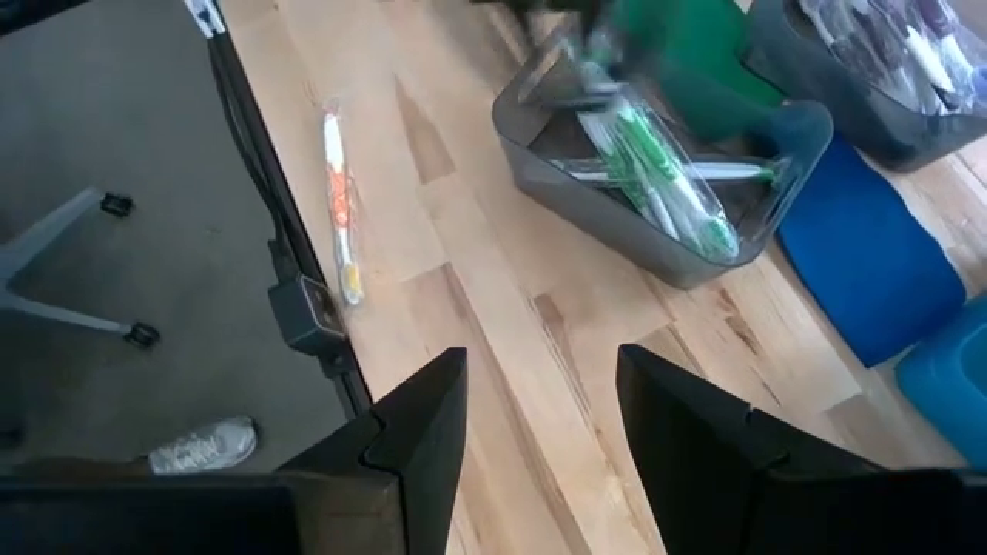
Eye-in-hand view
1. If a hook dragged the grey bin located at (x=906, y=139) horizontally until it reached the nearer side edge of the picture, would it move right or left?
Right
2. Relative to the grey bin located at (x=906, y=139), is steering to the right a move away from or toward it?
Toward
